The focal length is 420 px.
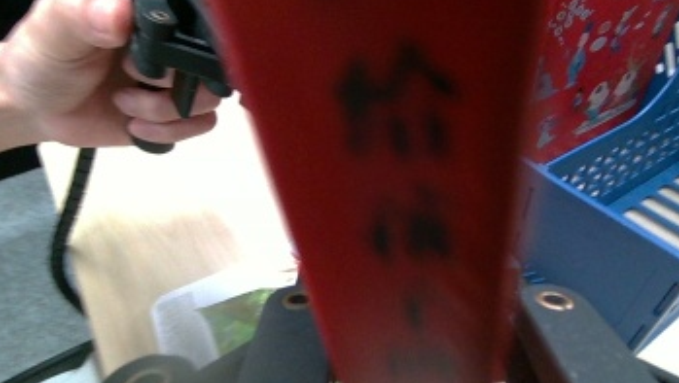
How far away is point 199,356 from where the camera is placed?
25.7 centimetres

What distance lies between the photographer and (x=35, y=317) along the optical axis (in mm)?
1074

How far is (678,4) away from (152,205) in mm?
471

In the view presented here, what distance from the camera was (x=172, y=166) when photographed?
0.41 meters

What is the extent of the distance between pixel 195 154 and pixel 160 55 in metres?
0.28

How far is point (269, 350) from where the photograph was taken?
0.06 m

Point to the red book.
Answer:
[409, 208]

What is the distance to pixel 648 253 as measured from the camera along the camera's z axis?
0.19 meters

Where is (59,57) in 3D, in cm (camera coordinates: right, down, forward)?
(-13.5, -6.5, 21.4)

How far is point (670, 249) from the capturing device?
0.18m

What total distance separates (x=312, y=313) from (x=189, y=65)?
11.7cm

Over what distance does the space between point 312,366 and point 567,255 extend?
0.22 m

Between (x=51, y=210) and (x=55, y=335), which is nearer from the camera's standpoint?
(x=55, y=335)

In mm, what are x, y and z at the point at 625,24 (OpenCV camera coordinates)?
(218, -128, 313)

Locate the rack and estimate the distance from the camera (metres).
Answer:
(672, 218), 0.310 metres

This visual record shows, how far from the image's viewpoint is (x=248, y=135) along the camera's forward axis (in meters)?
0.44

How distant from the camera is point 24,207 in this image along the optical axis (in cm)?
139.7

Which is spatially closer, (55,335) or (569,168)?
(569,168)

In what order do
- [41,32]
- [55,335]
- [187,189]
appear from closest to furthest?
[41,32] < [187,189] < [55,335]
